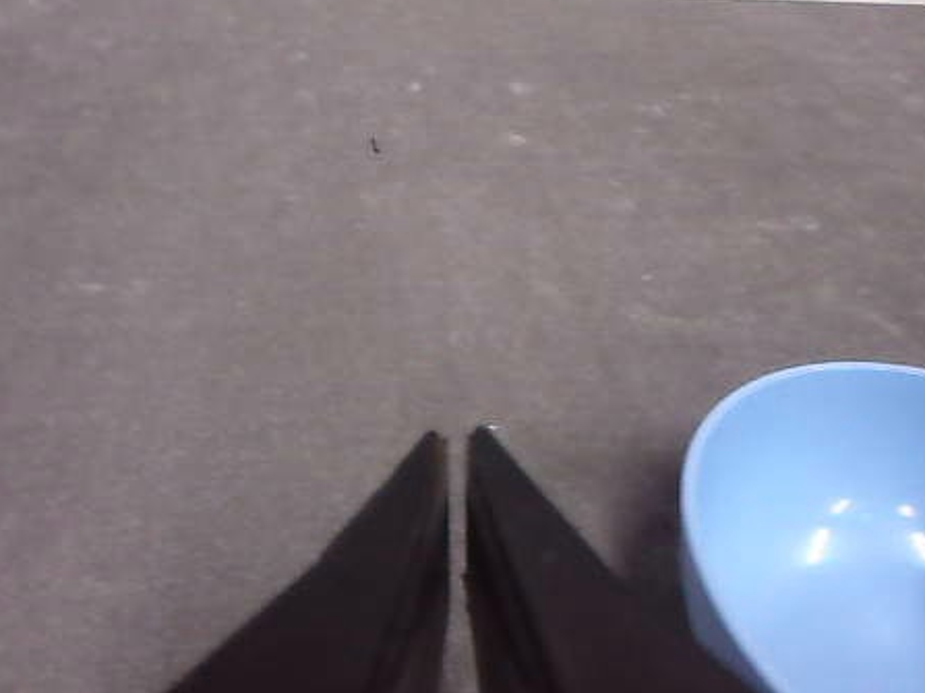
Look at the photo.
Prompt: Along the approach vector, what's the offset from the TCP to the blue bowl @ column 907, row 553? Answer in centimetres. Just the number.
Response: 11.6

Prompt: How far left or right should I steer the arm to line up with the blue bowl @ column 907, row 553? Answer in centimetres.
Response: 12.7 to the right

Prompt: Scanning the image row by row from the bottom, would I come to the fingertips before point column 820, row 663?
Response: no

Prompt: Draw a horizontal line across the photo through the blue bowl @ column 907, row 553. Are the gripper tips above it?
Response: yes

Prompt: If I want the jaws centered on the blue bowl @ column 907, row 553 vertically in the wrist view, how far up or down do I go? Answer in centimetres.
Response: 11.0 down

